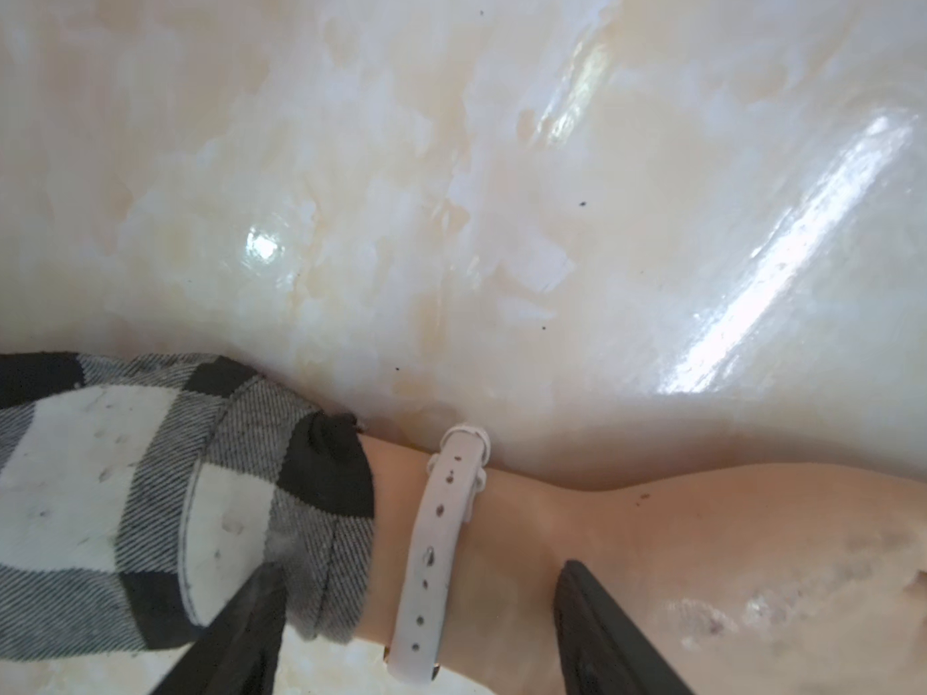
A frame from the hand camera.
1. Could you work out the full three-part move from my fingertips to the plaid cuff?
3.6 inches to the left; 0.3 inches up; 0.6 inches forward.
